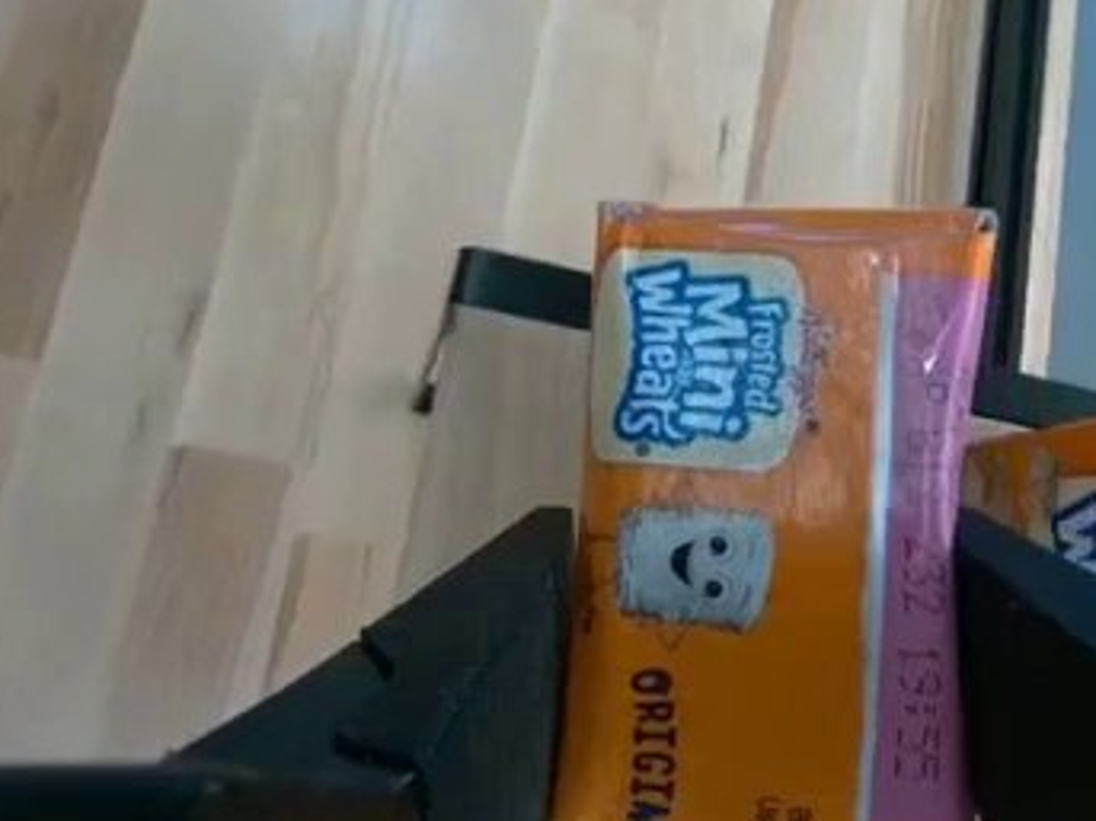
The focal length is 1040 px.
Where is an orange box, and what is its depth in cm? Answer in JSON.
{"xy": [758, 761], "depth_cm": 9.0}
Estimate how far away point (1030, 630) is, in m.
0.079
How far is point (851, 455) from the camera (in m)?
0.094
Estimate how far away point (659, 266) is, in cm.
9.7
